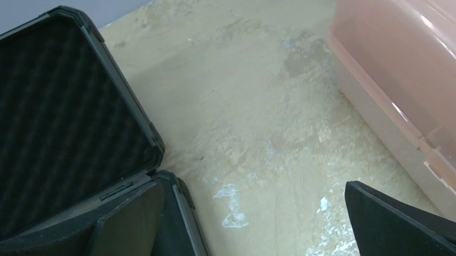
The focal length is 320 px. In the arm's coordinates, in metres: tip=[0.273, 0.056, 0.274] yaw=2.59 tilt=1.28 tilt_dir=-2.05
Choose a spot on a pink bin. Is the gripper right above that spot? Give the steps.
Pink bin: pixel (446, 34)
Spot straight below the gripper: (304, 254)
Error right in the picture ≈ 0.131 m
Error up in the picture ≈ 0.118 m
Picture right, in the arm's axes = (cos(yaw), sin(yaw)) = (cos(2.59), sin(2.59)) = (-0.852, 0.524)
Picture up, in the arm's axes = (-sin(yaw), cos(yaw)) = (-0.524, -0.852)
Move = error right · picture right + error up · picture up = 0.131 · (-0.852, 0.524) + 0.118 · (-0.524, -0.852) = (-0.173, -0.032) m
New position = tip + move = (0.273, 0.056) + (-0.173, -0.032) = (0.100, 0.024) m
Distance to move = √((-0.173)² + (-0.032)²) = 0.176 m
Lined up (within 0.02 m)? 0.176 ≥ 0.02, so no
